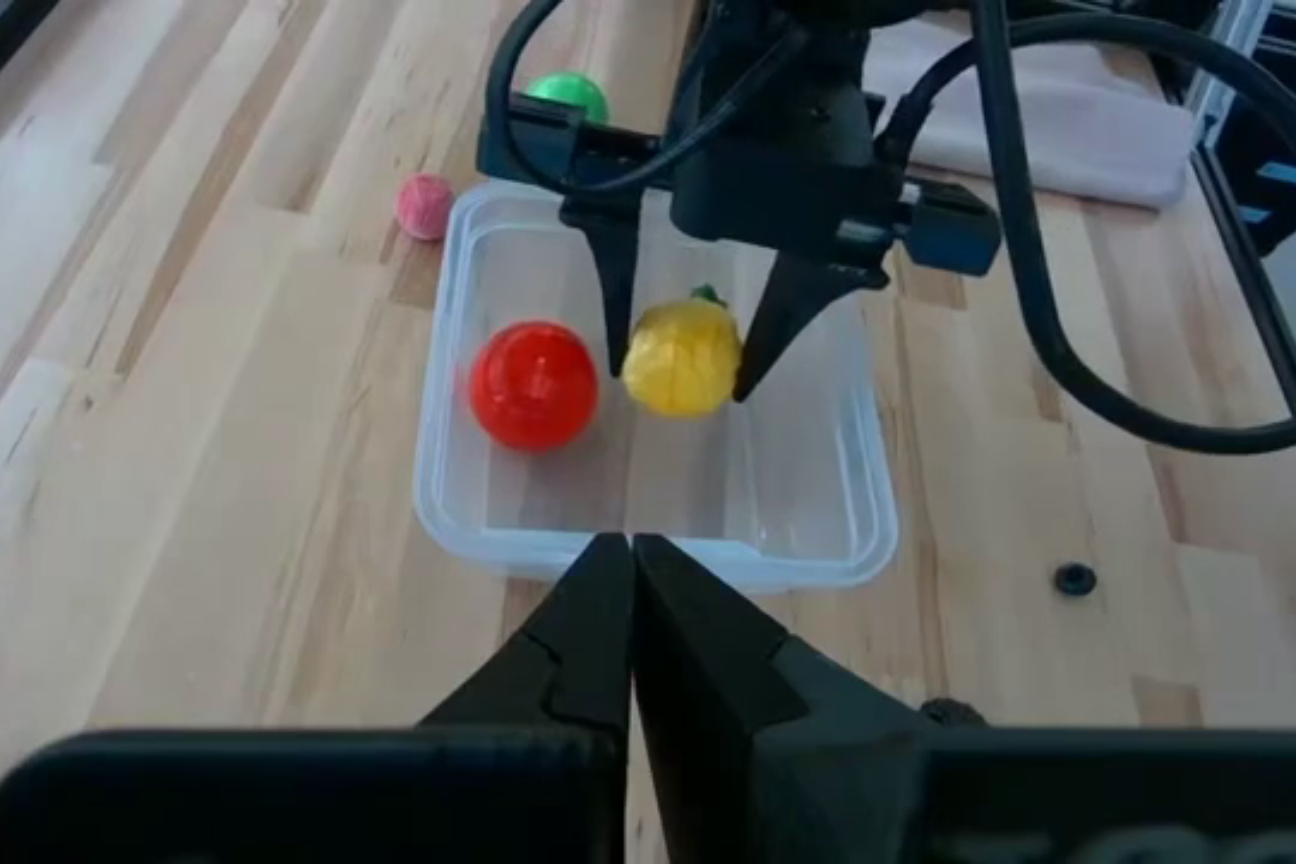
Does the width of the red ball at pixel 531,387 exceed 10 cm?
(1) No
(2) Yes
1
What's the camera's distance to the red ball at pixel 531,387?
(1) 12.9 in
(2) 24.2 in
1
